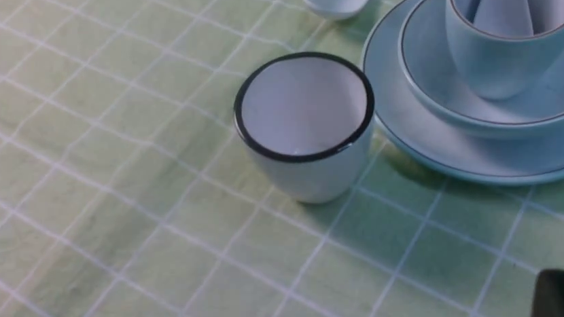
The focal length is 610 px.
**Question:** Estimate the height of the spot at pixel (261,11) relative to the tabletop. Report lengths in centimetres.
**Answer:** 0.0

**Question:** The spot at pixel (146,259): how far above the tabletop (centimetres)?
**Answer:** 0.0

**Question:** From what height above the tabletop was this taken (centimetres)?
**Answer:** 33.8

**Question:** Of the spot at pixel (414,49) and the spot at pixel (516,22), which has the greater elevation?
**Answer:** spot at pixel (516,22)

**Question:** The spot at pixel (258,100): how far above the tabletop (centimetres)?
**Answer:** 6.6

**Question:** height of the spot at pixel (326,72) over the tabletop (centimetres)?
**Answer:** 6.9

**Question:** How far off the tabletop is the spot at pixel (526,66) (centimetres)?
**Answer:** 6.5

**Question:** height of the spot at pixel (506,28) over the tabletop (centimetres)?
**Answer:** 6.4

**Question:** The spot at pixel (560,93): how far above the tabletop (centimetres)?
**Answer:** 3.5

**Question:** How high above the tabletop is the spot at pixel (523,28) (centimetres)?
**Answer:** 6.4

